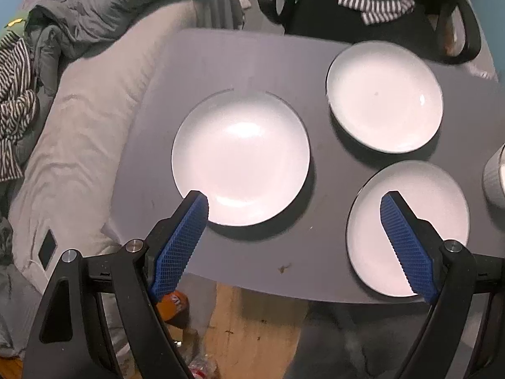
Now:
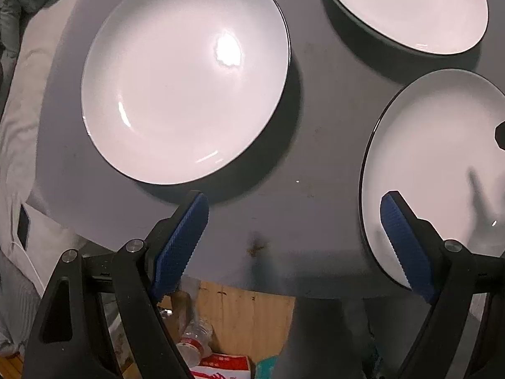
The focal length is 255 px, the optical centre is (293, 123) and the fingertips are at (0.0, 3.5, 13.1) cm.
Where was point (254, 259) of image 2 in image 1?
[282, 276]
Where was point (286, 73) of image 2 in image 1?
[308, 166]
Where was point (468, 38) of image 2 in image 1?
[424, 137]
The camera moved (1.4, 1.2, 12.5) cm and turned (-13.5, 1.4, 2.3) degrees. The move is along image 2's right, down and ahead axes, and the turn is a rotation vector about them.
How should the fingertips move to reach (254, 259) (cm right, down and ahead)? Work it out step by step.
Match in image 1: (282, 276)
Lens distortion: too large to triangulate
Depth ≈ 17.0 cm
Right of the camera ≈ -2.9 cm
Down from the camera ≈ 10.2 cm
From the fingertips = (right, down, depth) - fingertips = (-2.9, 10.2, 17.0) - (0.0, 3.5, 13.1) = (-2.9, 6.7, 3.9) cm
Is that point where the fingertips would close? no
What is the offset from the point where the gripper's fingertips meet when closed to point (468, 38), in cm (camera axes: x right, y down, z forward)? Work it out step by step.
Match in image 1: (424, 137)
Lens distortion: too large to triangulate
Depth ≈ 16.2 cm
Right of the camera ≈ 14.2 cm
Down from the camera ≈ -6.9 cm
From the fingertips = (right, down, depth) - fingertips = (14.2, -6.9, 16.2) - (0.0, 3.5, 13.1) = (14.2, -10.4, 3.1) cm
Is that point where the fingertips would close? no
